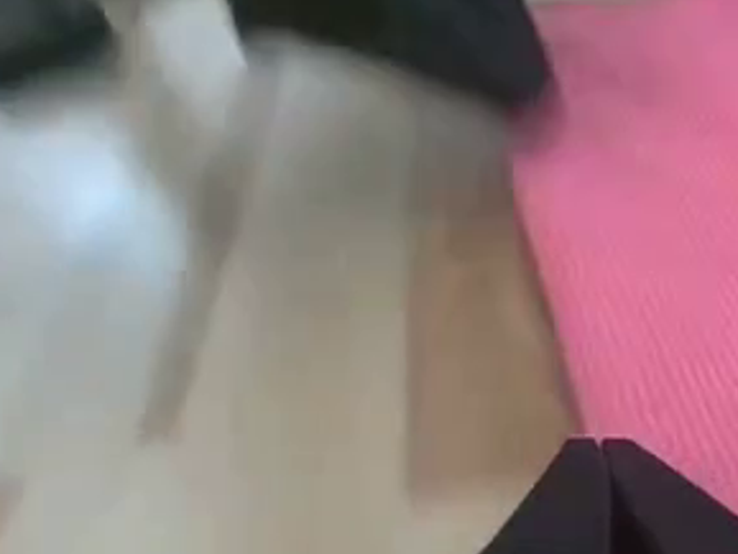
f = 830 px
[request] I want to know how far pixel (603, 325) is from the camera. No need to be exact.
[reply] 14cm
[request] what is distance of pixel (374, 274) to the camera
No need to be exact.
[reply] 18cm
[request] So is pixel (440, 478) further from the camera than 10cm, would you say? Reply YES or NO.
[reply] YES
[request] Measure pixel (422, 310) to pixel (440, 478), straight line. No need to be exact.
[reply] 4cm
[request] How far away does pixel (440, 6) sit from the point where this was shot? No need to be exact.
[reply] 18cm
